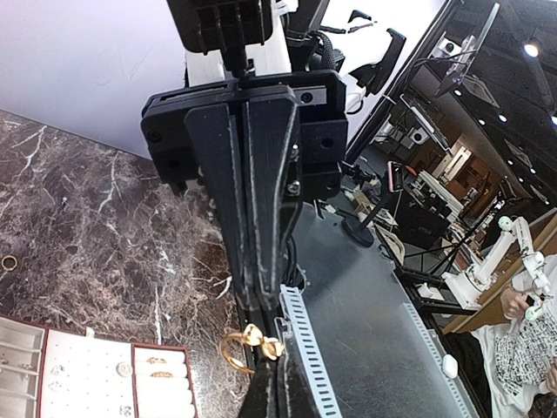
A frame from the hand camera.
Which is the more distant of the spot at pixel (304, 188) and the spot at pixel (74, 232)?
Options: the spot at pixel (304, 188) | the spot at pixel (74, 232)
the spot at pixel (74, 232)
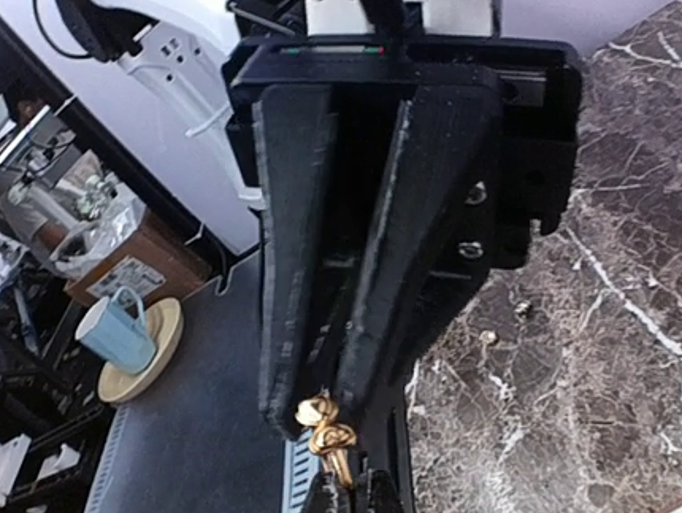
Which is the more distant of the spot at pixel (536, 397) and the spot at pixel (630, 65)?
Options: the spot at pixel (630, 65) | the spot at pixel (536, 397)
the spot at pixel (630, 65)
